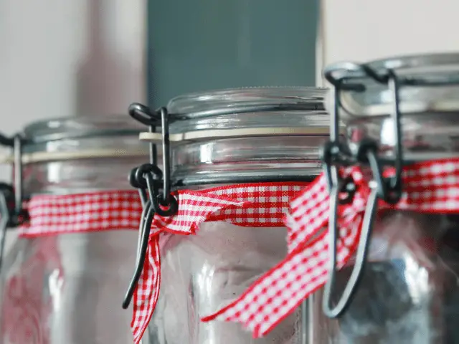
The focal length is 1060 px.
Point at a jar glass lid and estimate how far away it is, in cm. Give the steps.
Position in the image: (249, 110)
Endpoints: (168, 112), (323, 105)
Span in the image = √((323 - 168)² + (112 - 105)²) = 155 px
Actual span ≈ 5.6 cm
Depth = focal length × actual span / span in the image = 1060 × 5.6 / 155 = 38.3 cm
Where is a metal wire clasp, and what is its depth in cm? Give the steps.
Position in the image: (338, 185)
Endpoints: (341, 314), (366, 67)
Span in the image = √((366 - 341)² + (314 - 67)²) = 248 px
Actual span ≈ 7.5 cm
Depth = focal length × actual span / span in the image = 1060 × 7.5 / 248 = 32.1 cm
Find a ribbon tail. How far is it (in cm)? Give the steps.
Position in the image: (287, 284)
Endpoints: (203, 321), (359, 228)
Span in the image = √((359 - 203)² + (321 - 228)²) = 182 px
Actual span ≈ 5.8 cm
Depth = focal length × actual span / span in the image = 1060 × 5.8 / 182 = 33.8 cm
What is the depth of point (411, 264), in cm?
33.1
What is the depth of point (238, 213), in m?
0.377
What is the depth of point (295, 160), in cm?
38.1
